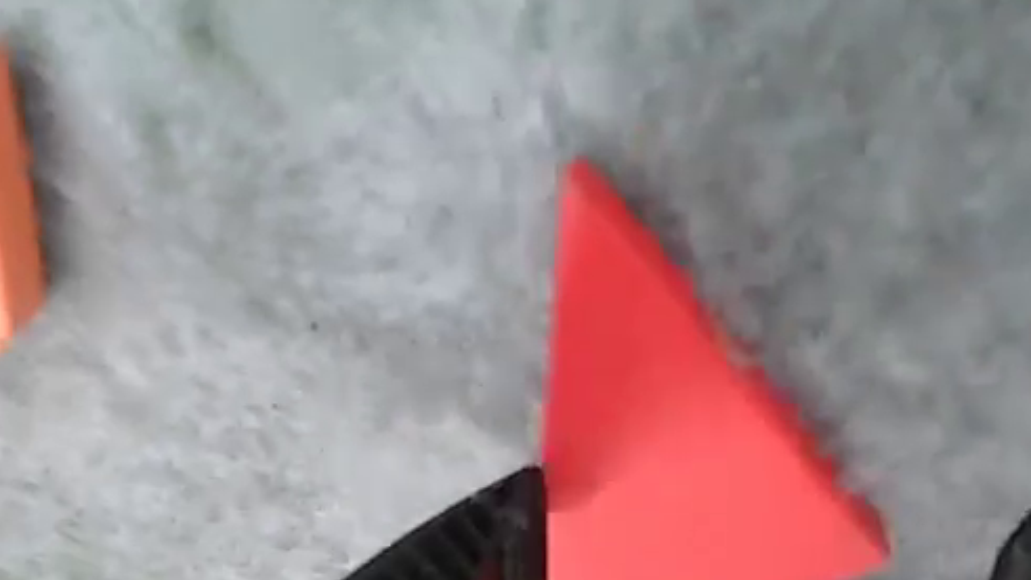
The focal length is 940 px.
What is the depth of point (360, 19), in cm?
10.1
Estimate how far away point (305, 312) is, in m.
0.123
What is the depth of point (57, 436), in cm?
13.9
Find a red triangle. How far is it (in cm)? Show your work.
Location: (687, 473)
Edges: (542, 438), (832, 463)
Size in pixels = √((832 − 542)² + (463 − 438)²) = 291 px
Physical size ≈ 4.0 cm
Depth = focal length × physical size / size in pixels = 940 × 4.0 / 291 = 12.9 cm
